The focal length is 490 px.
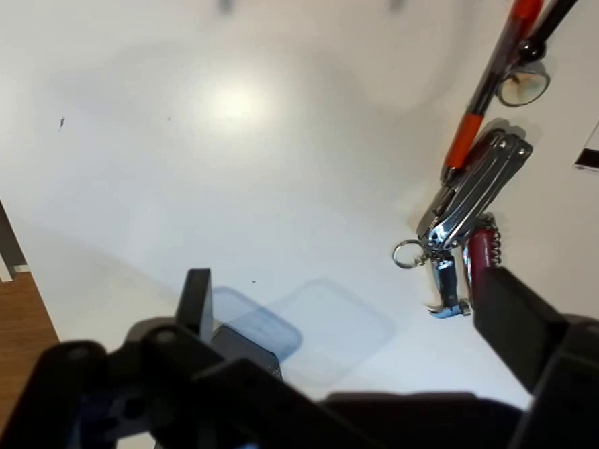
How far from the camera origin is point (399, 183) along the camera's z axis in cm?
37.2

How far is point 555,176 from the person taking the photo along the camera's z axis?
383mm

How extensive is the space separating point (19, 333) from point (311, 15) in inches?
58.78

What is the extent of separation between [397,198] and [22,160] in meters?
0.276

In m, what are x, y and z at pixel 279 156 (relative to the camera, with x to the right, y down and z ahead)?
(-0.014, -0.048, 0.350)

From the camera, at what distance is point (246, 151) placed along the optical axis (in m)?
0.345

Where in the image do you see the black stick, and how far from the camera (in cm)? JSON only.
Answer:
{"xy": [553, 21], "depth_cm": 32.0}

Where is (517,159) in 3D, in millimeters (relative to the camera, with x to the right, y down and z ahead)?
(147, -44, 353)

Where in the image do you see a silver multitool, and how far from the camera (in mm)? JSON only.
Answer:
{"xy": [473, 188], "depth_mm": 363}

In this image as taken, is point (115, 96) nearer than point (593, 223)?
Yes

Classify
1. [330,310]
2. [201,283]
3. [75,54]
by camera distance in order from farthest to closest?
[330,310]
[75,54]
[201,283]

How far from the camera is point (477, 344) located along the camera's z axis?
0.458 meters

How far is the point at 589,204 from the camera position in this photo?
0.398 metres

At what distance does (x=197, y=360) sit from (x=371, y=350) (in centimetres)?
37.3

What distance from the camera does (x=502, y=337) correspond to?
14.9cm

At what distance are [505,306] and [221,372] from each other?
0.091 meters

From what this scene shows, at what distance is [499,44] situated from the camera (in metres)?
0.326

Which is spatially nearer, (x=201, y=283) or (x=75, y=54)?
(x=201, y=283)

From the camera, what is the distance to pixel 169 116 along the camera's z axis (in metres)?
0.327
